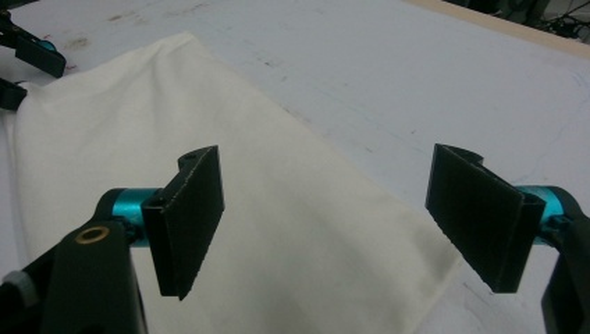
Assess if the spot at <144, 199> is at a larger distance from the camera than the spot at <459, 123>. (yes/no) no
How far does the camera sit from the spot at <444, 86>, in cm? 26.1
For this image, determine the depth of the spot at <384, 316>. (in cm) 14.7
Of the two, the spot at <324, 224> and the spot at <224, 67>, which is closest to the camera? spot at <324, 224>
